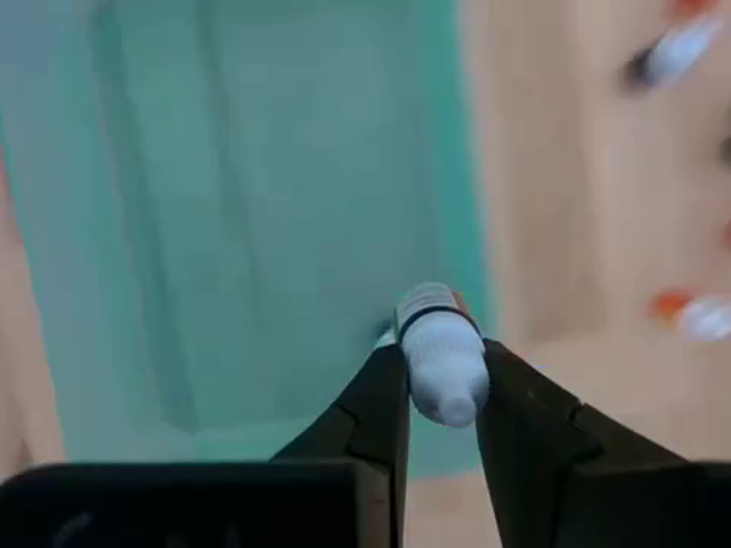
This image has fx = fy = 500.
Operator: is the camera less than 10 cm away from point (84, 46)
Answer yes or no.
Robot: no
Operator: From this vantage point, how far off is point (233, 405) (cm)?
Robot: 26.8 cm
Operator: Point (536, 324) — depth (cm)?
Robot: 26.1 cm
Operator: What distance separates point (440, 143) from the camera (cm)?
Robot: 25.3 cm
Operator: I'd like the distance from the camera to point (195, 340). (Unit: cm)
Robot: 26.5 cm
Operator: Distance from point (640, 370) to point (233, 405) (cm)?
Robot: 22.2 cm
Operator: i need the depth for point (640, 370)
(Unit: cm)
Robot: 26.2 cm
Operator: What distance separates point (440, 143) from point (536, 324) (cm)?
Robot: 10.9 cm
